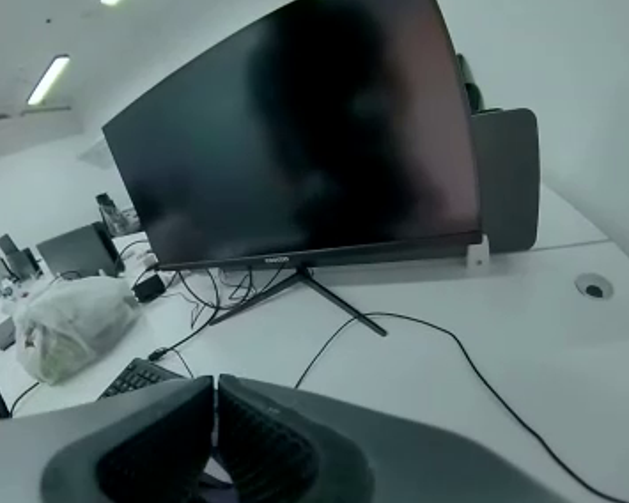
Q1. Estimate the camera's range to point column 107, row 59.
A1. About 103.0 inches.

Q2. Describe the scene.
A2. A large dark monitor stands on a white desk, with a tangle of black cables around its thin legs. To the left are a pale bag, part of a black keyboard and other desk items, under a ceiling with bright lights. The dark jaws of a gripper fill the bottom of the view.

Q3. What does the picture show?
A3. A tilted view of a white office desk with a large switched-off screen, cables and a bag, seen from behind a dark gripper.

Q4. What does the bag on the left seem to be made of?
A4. Thin, translucent plastic

